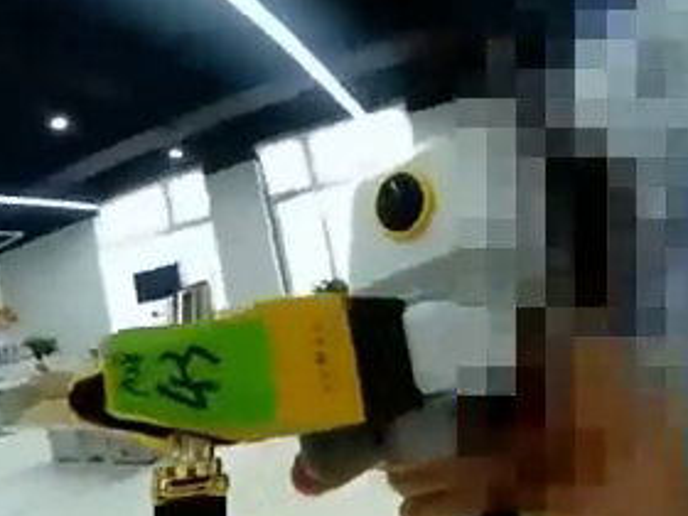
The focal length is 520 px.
<question>How much distance lies between the spot at pixel (256, 475) and the spot at pixel (43, 138), point to point? I need it in meters. No need to be exact.</question>
<answer>roughly 4.3 metres</answer>
<question>Check which of the spot at pixel (121, 254) and the spot at pixel (288, 382) is farther from the camera.</question>
<answer>the spot at pixel (121, 254)</answer>
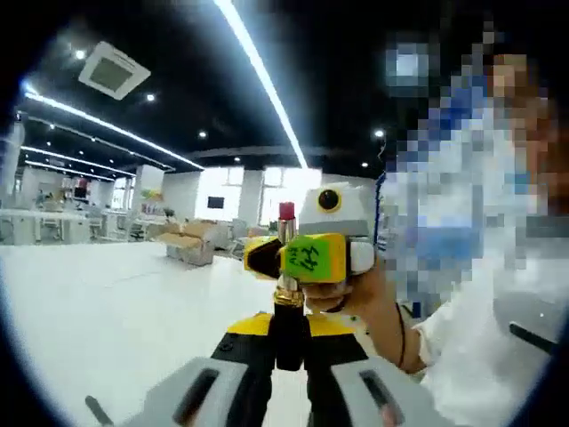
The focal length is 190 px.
<question>How much distance lies between the spot at pixel (245, 165) and the lipstick seen at (288, 313), point to point? I need it in meters. No need to be exact.</question>
<answer>roughly 5.6 metres</answer>
<question>Check which of the lipstick seen at (288, 313) and the spot at pixel (218, 320) is farther from the camera.</question>
<answer>the spot at pixel (218, 320)</answer>
